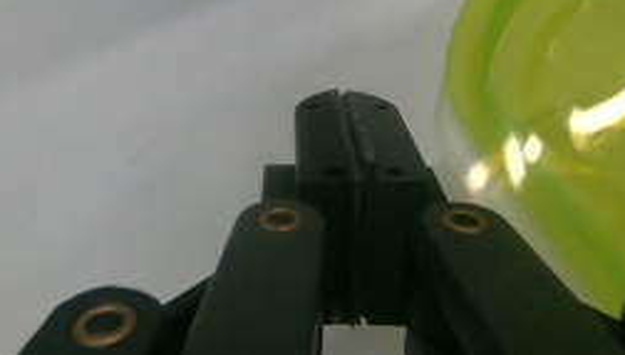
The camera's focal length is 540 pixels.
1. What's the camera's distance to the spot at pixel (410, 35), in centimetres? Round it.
Its depth is about 18 centimetres.
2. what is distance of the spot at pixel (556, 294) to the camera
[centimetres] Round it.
The spot at pixel (556, 294) sits about 7 centimetres away.
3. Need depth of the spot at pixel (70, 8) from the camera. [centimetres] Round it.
Somewhere near 20 centimetres.
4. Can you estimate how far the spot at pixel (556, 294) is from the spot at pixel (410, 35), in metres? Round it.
Just about 0.13 metres.
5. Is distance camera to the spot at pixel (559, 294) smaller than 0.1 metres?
yes
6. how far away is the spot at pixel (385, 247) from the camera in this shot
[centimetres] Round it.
9 centimetres from the camera.
